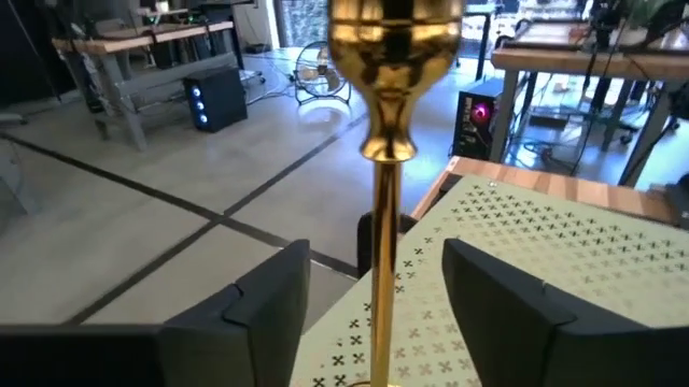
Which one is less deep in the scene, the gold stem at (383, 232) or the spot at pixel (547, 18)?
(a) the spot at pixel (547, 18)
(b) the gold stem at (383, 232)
(b)
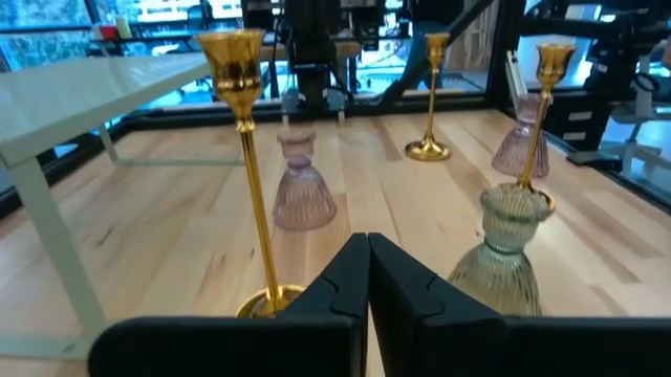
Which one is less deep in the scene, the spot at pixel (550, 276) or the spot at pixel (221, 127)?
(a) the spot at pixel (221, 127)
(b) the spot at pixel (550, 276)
(b)
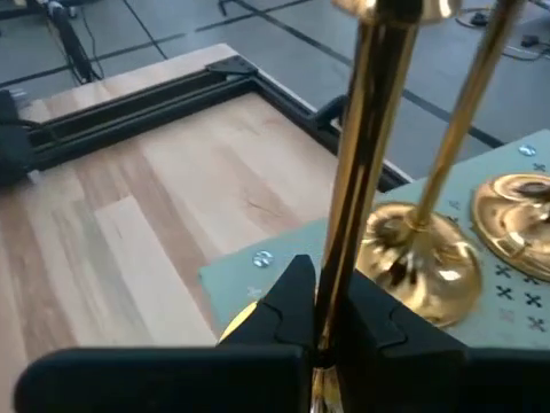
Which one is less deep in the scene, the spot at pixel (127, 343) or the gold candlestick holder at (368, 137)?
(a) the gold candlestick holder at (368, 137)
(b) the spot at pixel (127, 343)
(a)
